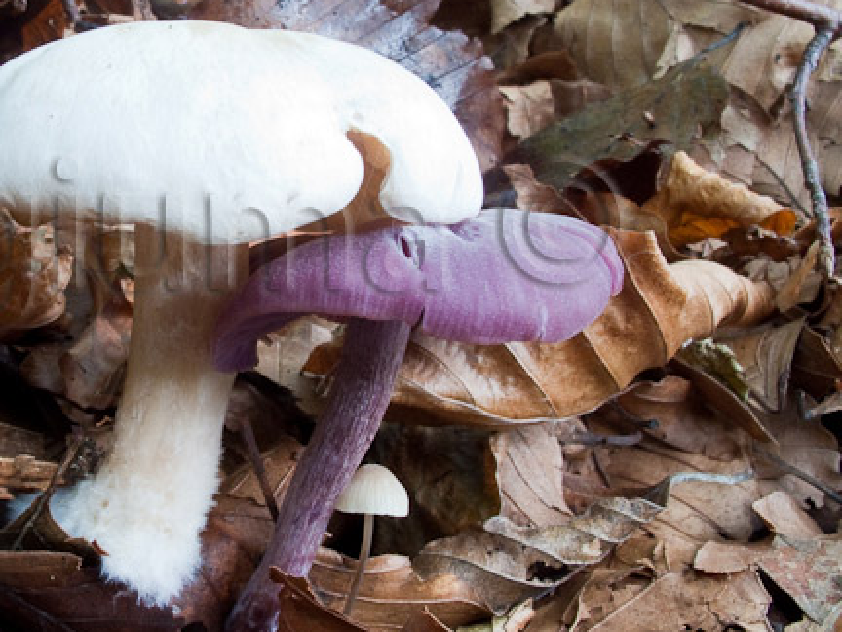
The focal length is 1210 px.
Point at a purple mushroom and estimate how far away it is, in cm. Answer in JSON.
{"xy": [379, 318], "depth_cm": 14.2}
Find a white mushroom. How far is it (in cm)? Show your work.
Pixel: (193, 217)
Opposite edges: (84, 537), (256, 34)
Apparent span = sqrt((256 - 84)^2 + (537 - 34)^2) = 532 px
Actual span ≈ 5.9 cm
Depth = focal length * actual span / apparent span = 1210 * 5.9 / 532 = 13.4 cm
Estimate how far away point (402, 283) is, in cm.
13.4
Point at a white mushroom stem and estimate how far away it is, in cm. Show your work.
Pixel: (160, 424)
Opposite edges: (137, 592), (191, 240)
Apparent span = sqrt((191 - 137)^2 + (592 - 240)^2) = 356 px
Actual span ≈ 4.6 cm
Depth = focal length * actual span / apparent span = 1210 * 4.6 / 356 = 15.6 cm
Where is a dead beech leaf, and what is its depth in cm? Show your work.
Pixel: (585, 355)
Opposite edges: (394, 410), (768, 285)
Apparent span = sqrt((768 - 394)^2 + (410 - 285)^2) = 394 px
Actual span ≈ 5.5 cm
Depth = focal length * actual span / apparent span = 1210 * 5.5 / 394 = 16.9 cm
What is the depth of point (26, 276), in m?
0.17
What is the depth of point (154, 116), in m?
0.13
